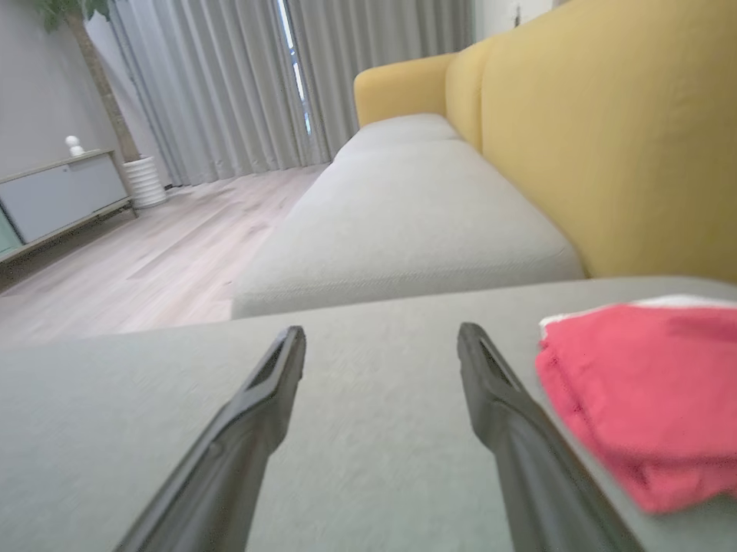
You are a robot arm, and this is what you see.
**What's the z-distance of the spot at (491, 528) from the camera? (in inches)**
about 6.9in

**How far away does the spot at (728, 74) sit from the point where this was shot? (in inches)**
about 14.7in

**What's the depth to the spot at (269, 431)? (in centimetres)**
about 7.9cm

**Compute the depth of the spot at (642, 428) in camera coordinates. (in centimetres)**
about 18.8cm

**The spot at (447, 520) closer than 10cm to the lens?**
no

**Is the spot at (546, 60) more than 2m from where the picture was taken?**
no

